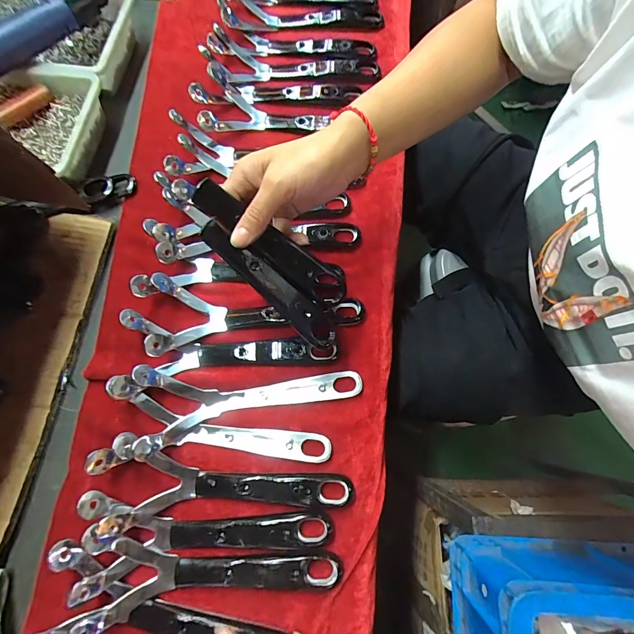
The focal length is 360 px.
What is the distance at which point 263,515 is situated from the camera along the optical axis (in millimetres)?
338

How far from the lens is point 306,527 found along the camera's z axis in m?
0.34

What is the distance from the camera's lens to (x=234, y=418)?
367 millimetres

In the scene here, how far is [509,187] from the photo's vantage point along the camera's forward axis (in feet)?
1.61

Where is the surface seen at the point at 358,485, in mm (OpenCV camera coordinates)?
(41, 165, 350)

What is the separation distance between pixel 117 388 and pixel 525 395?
46.2 cm

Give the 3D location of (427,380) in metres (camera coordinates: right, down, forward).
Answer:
(0.142, 0.081, 0.457)

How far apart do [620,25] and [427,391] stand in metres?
0.36

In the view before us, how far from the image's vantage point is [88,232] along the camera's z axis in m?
0.42

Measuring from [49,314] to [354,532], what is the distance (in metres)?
0.40

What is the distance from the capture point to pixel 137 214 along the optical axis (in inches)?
16.93

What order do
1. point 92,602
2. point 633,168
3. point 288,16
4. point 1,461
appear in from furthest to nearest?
point 288,16
point 1,461
point 92,602
point 633,168

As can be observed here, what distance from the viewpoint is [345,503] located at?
1.124 feet

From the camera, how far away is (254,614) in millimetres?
321

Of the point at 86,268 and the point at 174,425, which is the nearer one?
the point at 174,425

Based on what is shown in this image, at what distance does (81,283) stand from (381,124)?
0.36 m

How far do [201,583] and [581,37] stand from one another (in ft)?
1.69

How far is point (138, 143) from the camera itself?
1.529 ft

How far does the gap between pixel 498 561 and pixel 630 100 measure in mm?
413

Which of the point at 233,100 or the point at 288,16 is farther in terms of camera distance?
the point at 288,16

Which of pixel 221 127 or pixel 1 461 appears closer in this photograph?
pixel 1 461

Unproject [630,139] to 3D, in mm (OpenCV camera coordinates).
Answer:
(172, -97, 195)

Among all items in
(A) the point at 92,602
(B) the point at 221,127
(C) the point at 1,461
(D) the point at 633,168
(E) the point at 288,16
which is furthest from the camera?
(E) the point at 288,16
